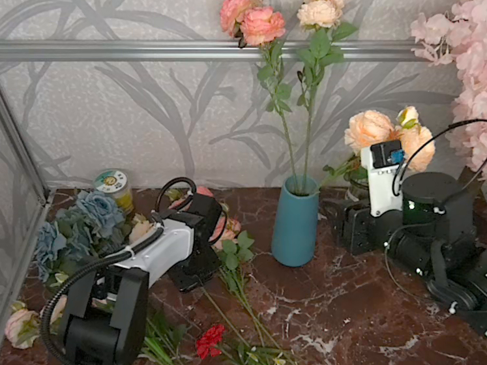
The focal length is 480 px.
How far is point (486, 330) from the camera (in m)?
0.495
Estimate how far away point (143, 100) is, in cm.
107.2
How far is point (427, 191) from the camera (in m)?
0.508
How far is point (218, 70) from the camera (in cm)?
102.2
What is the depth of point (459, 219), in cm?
49.3
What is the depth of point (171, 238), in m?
0.727
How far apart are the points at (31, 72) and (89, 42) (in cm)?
15.5
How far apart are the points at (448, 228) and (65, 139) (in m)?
0.941
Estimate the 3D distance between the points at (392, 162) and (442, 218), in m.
0.119
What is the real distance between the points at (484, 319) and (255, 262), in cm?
64.4
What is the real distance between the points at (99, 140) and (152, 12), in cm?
35.5
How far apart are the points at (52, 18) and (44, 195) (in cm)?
47.9
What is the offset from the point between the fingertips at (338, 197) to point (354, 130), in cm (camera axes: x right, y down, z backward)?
3.1, -10.8, -3.8
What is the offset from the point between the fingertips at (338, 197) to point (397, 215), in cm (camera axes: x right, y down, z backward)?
5.3, 3.1, 11.0
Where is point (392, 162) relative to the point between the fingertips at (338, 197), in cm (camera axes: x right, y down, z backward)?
4.4, -3.3, 12.2
